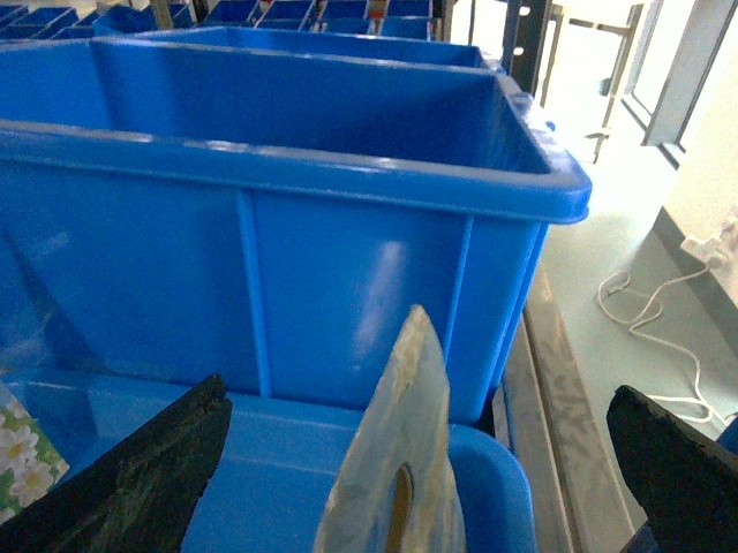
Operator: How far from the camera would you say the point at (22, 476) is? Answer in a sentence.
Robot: In this image, the depth of the point at (22, 476) is roughly 8.8 inches.
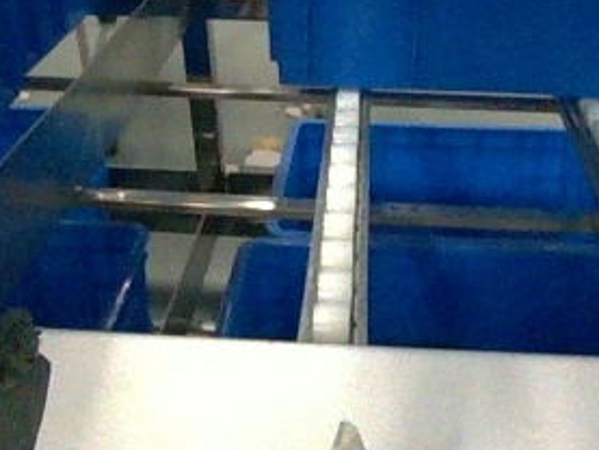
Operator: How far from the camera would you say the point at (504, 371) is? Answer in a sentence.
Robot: In this image, the depth of the point at (504, 371) is roughly 15.9 inches.
